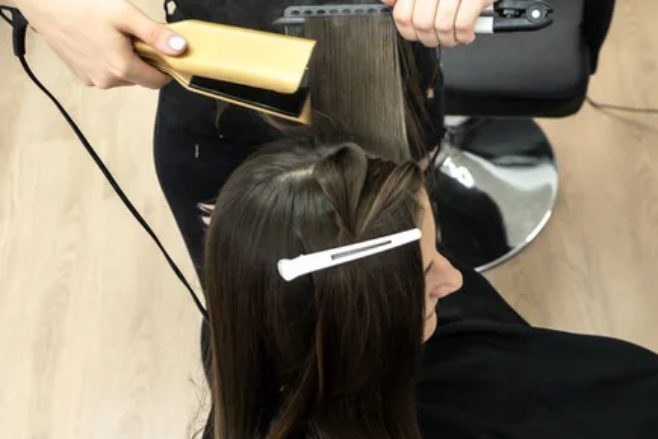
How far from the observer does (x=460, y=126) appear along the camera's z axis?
171 cm

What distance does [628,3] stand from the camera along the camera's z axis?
77.9 inches

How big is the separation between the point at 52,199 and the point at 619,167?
48.3 inches

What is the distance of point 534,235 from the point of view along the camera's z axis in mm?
1611

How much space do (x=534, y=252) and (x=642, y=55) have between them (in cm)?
62

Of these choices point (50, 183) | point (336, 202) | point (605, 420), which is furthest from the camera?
point (50, 183)

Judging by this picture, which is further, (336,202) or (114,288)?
(114,288)

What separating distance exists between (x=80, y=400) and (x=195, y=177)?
0.71 meters

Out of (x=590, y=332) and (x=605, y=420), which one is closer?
(x=605, y=420)

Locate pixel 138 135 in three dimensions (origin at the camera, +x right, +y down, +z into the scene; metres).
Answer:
(-0.44, -0.19, 1.90)

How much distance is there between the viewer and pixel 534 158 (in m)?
1.70

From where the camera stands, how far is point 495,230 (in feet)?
5.33

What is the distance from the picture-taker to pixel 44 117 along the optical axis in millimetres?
1960

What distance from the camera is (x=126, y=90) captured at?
198 cm

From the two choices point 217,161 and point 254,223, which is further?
point 217,161

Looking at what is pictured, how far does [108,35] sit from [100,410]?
993 mm

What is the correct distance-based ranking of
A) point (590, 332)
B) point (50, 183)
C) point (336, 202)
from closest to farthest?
point (336, 202) → point (590, 332) → point (50, 183)

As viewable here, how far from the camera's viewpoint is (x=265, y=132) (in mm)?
939

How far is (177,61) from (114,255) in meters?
1.11

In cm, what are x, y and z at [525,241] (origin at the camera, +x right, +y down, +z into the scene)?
(39, 4, 160)

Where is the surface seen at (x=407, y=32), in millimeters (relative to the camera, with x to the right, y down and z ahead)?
(66, -158, 687)

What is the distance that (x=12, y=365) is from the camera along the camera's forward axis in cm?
159

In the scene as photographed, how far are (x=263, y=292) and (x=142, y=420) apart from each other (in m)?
0.93
